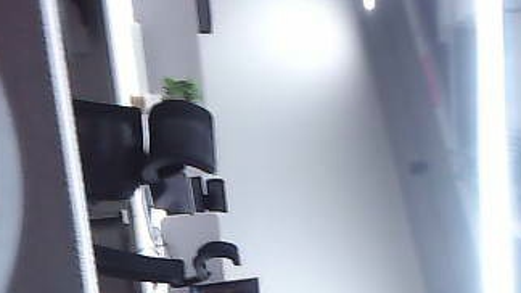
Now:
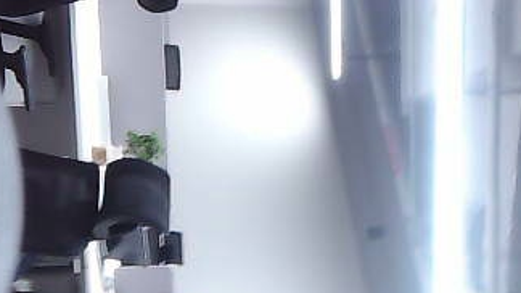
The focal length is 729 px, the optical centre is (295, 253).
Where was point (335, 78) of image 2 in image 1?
[367, 8]
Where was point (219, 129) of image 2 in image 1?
[253, 71]
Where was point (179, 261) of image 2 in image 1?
[223, 209]
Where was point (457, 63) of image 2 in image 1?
out of view
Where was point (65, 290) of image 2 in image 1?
[115, 240]
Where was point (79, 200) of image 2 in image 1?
[126, 145]
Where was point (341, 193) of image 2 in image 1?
[381, 130]
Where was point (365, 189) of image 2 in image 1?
[405, 123]
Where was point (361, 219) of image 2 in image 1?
[402, 155]
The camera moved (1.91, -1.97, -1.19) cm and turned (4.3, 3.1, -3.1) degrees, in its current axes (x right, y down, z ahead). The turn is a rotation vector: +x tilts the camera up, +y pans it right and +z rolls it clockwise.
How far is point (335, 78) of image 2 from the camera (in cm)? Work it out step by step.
In image 1: (367, 8)
Lens distortion: small
Without the rotation = (367, 8) rotated by (-4.3, -3.1, 3.1) degrees = (338, 71)
Shift in y = 71 - 78 = -7 px, too small to triangulate
Depth by eye ≈ 465.4 cm
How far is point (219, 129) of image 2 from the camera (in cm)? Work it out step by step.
In image 1: (253, 71)
Lens distortion: small
Without the rotation = (253, 71) rotated by (-4.3, -3.1, 3.1) degrees = (223, 124)
Shift in y = 124 - 129 = -5 px, too small to triangulate
Depth by eye ≈ 439.6 cm
